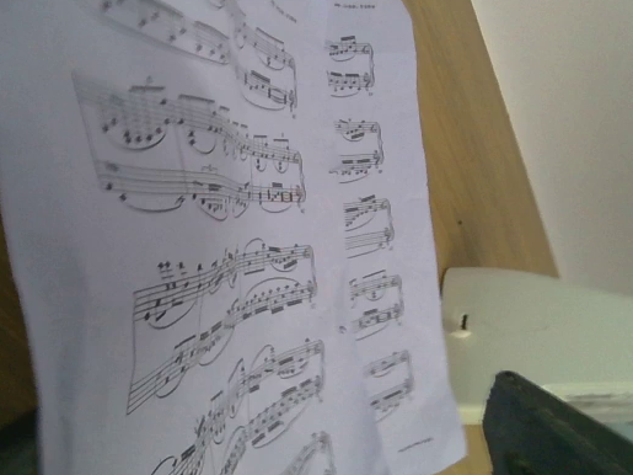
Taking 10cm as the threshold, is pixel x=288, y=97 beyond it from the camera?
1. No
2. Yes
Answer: 2
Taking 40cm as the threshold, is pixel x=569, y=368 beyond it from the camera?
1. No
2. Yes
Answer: 1
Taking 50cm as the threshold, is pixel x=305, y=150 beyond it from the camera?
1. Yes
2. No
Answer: 2
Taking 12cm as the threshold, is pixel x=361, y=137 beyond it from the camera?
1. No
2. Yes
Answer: 2
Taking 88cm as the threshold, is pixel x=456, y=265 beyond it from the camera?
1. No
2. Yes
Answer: 1
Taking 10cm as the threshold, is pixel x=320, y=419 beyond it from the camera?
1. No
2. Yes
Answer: 2
